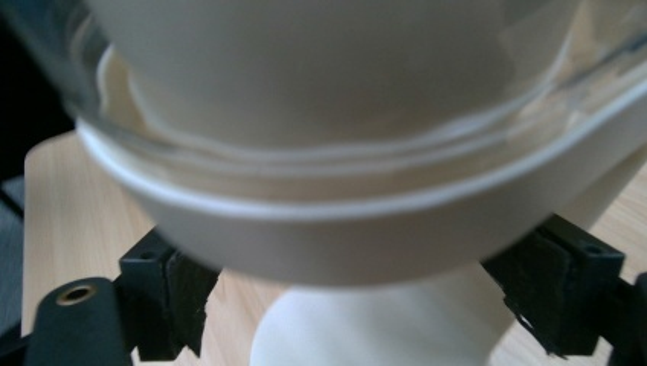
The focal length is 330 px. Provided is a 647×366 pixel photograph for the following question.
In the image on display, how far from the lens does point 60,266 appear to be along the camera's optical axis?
26.1 centimetres

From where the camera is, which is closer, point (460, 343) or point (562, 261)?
point (562, 261)

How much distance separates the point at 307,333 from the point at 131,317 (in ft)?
0.48

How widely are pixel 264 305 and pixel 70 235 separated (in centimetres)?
19.1

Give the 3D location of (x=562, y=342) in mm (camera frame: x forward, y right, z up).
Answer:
(66, 48, -32)

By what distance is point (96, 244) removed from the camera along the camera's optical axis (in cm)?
27.3

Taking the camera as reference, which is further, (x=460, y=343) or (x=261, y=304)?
(x=261, y=304)

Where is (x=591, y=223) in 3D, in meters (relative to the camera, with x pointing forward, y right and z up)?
(0.243, 0.198, -0.030)

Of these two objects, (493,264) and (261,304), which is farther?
(261,304)

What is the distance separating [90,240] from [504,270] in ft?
1.02

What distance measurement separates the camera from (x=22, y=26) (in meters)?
0.18

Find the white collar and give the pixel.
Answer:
(336, 244)

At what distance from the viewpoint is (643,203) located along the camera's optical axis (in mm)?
252

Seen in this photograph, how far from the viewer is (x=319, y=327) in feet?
0.65

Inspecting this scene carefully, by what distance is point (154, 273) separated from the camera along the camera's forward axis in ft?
0.21

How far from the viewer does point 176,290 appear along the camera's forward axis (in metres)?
0.07

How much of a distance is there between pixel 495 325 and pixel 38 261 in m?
0.34

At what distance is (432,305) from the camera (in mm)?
194
